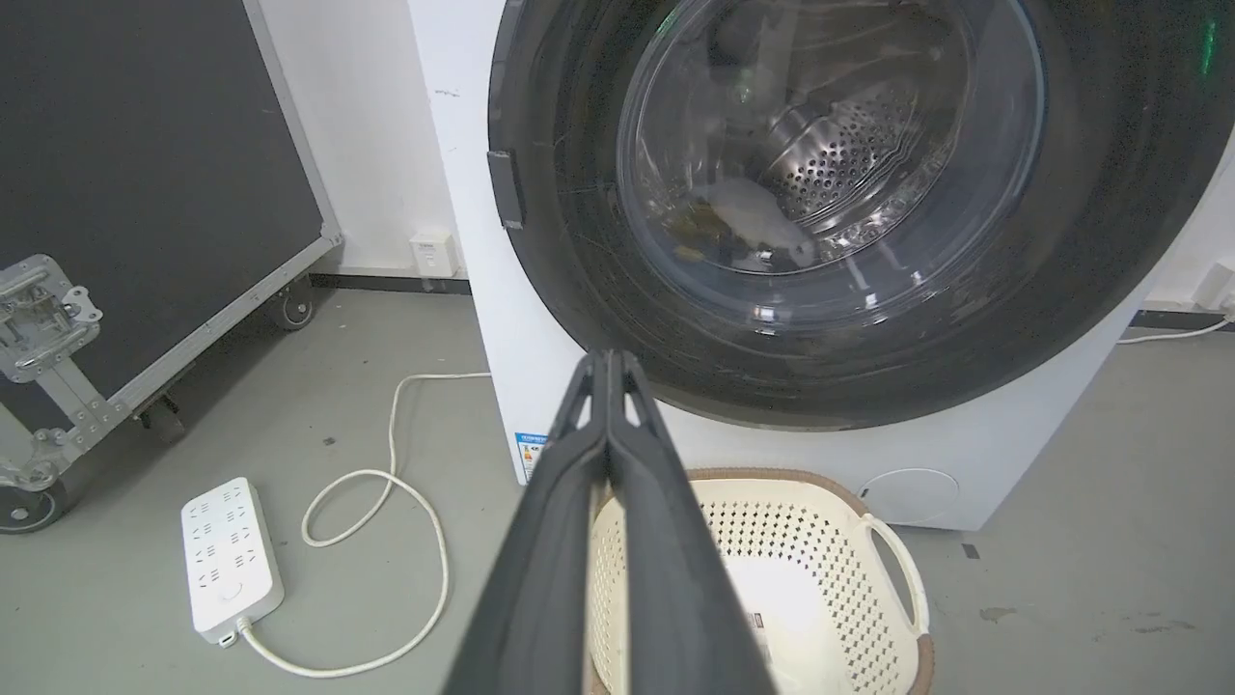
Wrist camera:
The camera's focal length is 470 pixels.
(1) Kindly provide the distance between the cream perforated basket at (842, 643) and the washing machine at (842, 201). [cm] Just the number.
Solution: 45.9
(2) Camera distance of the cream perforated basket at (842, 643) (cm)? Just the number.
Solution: 49.5
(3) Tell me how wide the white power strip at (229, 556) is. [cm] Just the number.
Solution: 10.6
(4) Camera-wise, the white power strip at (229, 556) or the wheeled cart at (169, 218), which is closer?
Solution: white power strip
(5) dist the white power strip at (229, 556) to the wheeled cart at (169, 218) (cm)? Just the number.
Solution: 54.3
